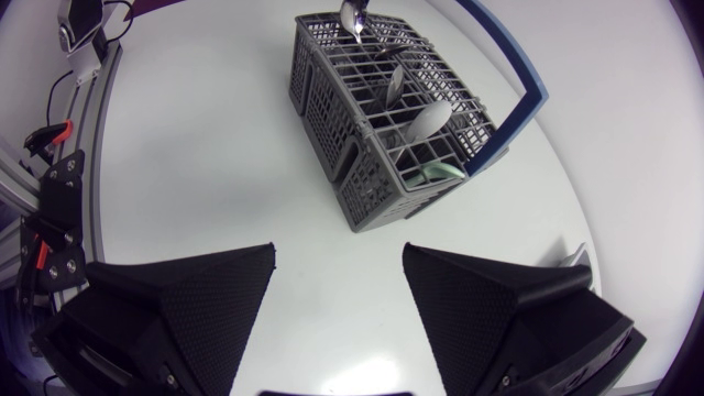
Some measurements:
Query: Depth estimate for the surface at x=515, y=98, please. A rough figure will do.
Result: 0.51 meters
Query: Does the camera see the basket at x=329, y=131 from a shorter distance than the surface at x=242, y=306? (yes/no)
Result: no
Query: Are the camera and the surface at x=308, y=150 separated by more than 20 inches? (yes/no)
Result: no
